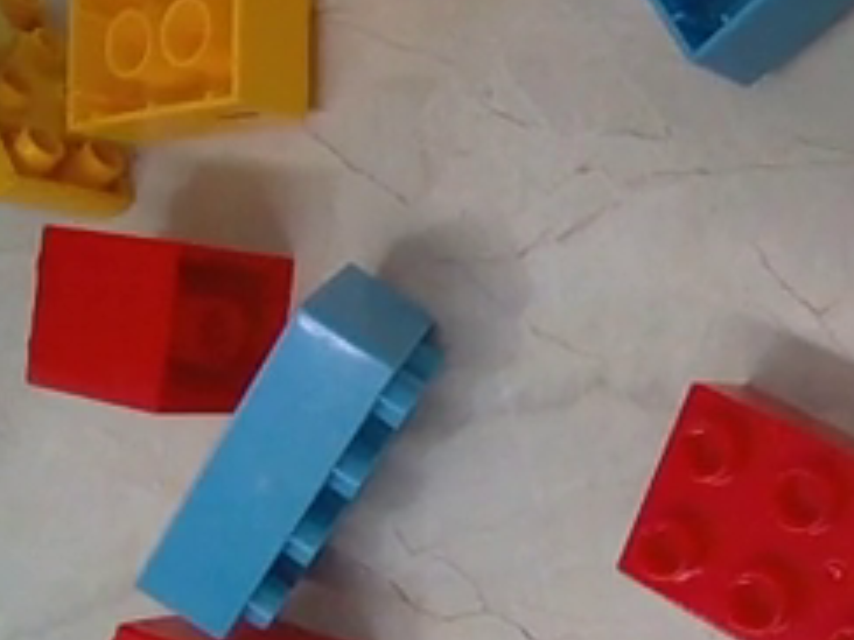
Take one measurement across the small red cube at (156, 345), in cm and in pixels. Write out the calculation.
Physical size ≈ 3.2 cm
Edge pixels: (148, 411), (170, 237)
Size in the image = √((170 - 148)² + (411 - 237)²) = 175 px
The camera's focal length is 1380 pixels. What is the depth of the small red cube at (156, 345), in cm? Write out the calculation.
Depth = focal length · physical size / size in the image = 1380 · 3.2 / 175 = 25.2 cm
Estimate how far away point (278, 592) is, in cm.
24.9
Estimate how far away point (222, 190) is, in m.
0.28
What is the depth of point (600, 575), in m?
0.23
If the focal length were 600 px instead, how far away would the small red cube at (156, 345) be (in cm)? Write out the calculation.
Depth = focal length · physical size / size in the image = 600 · 3.2 / 175 = 11.0 cm
